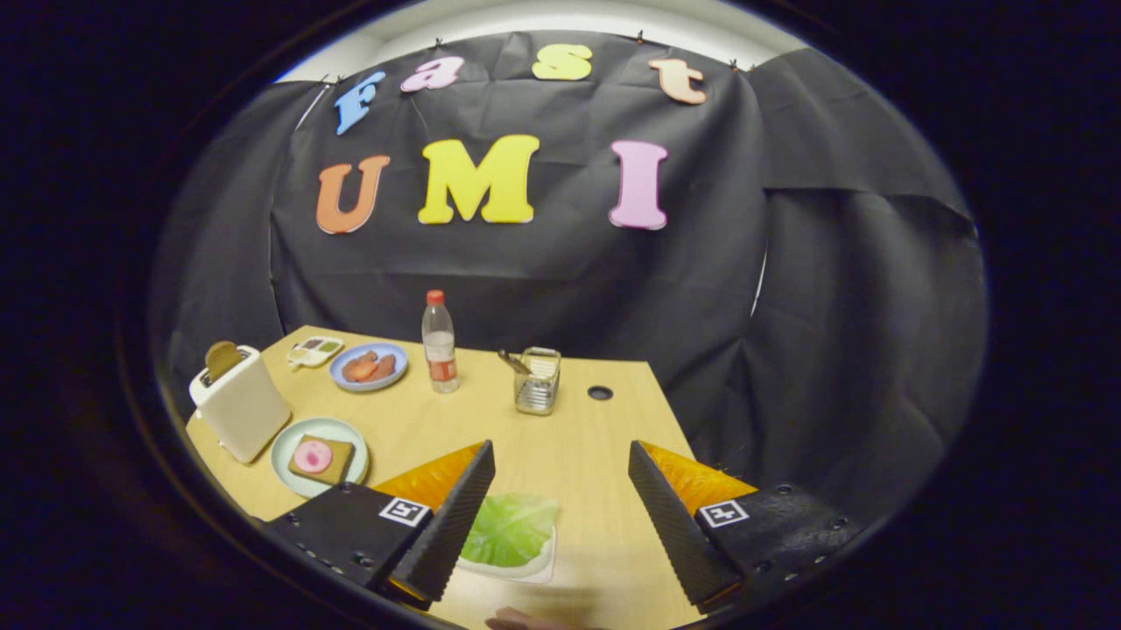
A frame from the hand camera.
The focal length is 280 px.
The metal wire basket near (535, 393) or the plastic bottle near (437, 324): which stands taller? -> The plastic bottle
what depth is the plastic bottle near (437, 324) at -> 46.6 cm
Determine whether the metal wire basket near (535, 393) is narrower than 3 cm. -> No
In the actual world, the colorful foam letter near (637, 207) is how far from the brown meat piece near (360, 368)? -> 83.4 cm
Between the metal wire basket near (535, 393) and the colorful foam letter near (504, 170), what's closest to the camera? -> The metal wire basket
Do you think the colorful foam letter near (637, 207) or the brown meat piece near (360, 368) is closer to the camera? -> The brown meat piece
